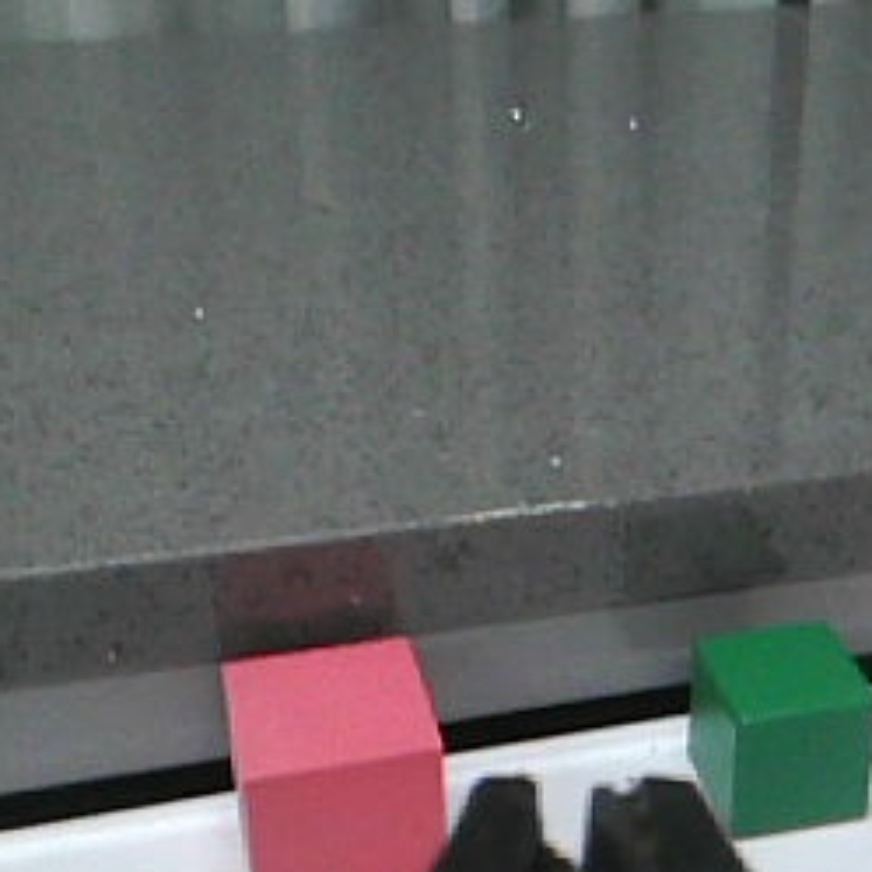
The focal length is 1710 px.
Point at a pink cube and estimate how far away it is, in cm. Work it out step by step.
Pixel: (334, 726)
Edge pixels: (238, 798), (443, 768)
Span in pixels = sqrt((443 - 238)^2 + (798 - 768)^2) = 207 px
True span: about 5.9 cm
Depth = focal length * true span / span in pixels = 1710 * 5.9 / 207 = 48.7 cm
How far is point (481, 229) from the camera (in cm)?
79.3
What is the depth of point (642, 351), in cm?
68.0
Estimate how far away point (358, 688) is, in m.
0.531
